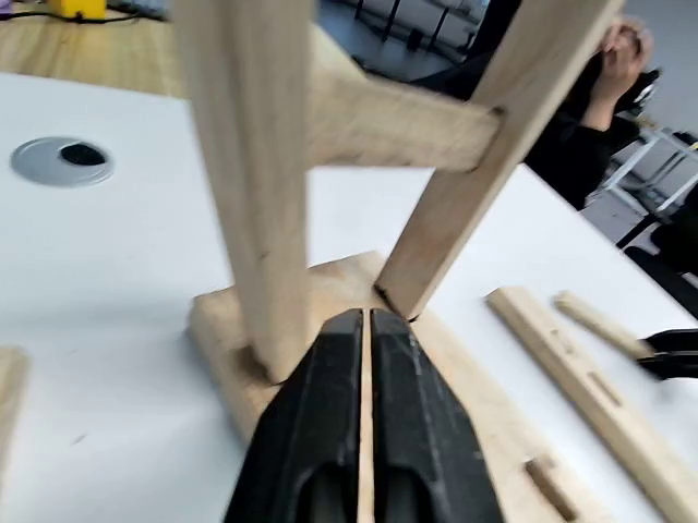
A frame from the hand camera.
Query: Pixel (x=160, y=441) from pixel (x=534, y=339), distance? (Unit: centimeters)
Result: Roughly 28 centimeters.
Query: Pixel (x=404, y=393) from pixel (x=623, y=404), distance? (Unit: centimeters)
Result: Roughly 30 centimeters.
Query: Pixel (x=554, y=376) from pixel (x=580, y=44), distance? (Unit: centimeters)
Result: Roughly 24 centimeters.
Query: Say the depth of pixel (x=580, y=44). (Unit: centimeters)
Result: Roughly 13 centimeters.
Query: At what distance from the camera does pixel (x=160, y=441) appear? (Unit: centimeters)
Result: Roughly 15 centimeters.
